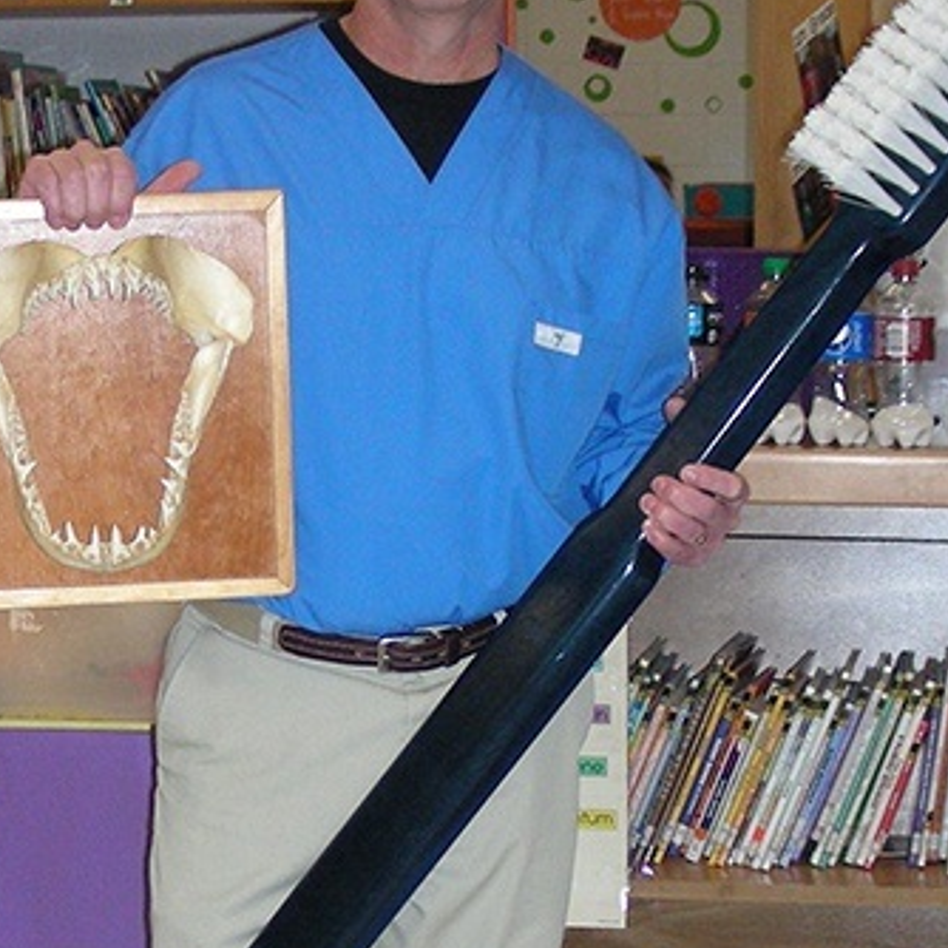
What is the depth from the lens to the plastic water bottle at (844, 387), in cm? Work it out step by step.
Opposite edges: (856, 311), (846, 448)
Real span across the line of sight ~ 15.4 cm
Apparent span = sqrt((856 - 846)**2 + (448 - 311)**2) = 137 px
Focal length ~ 2100 px
Distance from the camera = focal length * real span / apparent span = 2100 * 15.4 / 137 = 236.1 cm
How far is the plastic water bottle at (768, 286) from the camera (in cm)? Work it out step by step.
Opposite edges: (779, 255), (746, 325)
Real span across the line of sight ~ 9.0 cm
Apparent span = sqrt((779 - 746)**2 + (325 - 255)**2) = 77 px
Distance from the camera = focal length * real span / apparent span = 2100 * 9.0 / 77 = 245.5 cm
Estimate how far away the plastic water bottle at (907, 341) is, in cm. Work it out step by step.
Opposite edges: (905, 258), (903, 449)
Real span across the line of sight ~ 21.3 cm
Apparent span = sqrt((905 - 903)**2 + (449 - 258)**2) = 191 px
Distance from the camera = focal length * real span / apparent span = 2100 * 21.3 / 191 = 234.2 cm
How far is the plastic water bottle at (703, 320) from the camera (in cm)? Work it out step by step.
Opposite edges: (696, 262), (701, 375)
Real span across the line of sight ~ 13.5 cm
Apparent span = sqrt((701 - 696)**2 + (375 - 262)**2) = 113 px
Distance from the camera = focal length * real span / apparent span = 2100 * 13.5 / 113 = 250.9 cm
